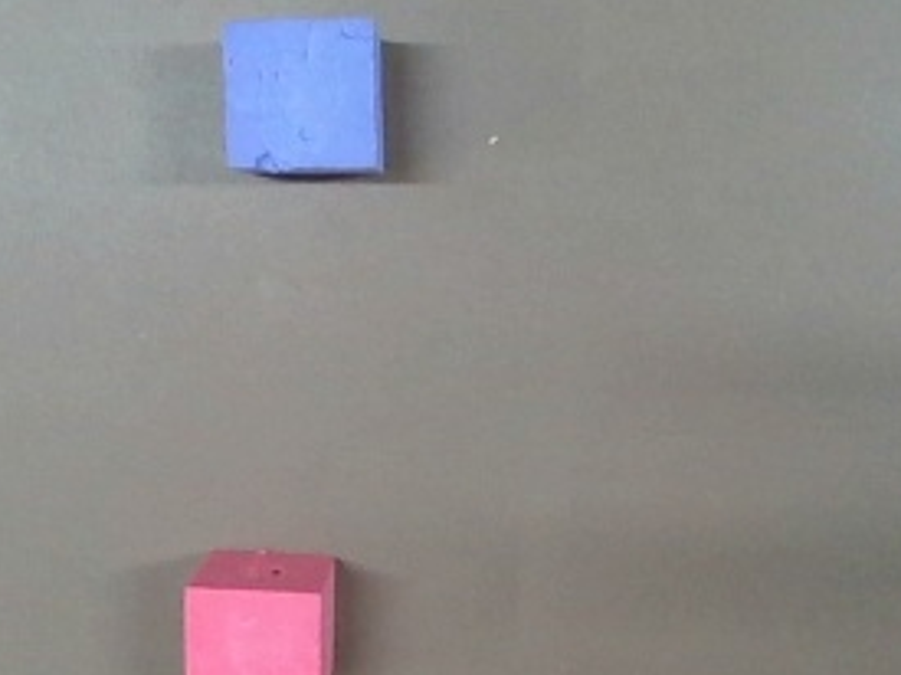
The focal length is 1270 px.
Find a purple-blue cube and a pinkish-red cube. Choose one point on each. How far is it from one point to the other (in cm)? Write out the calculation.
Purple-blue cube: pixel (306, 99), depth ≈ 51.2 cm
Pinkish-red cube: pixel (260, 634), depth ≈ 55.4 cm
Offset across the image ≈ 22.2 cm
Depth offset = 55.4 − 51.2 = 4.2 cm
Total distance = √(offset across the image² + depth offset²) = √(22.2² + 4.2²) = 22.6 cm
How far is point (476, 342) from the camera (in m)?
0.586
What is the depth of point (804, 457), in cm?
59.2
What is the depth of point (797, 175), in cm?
56.8
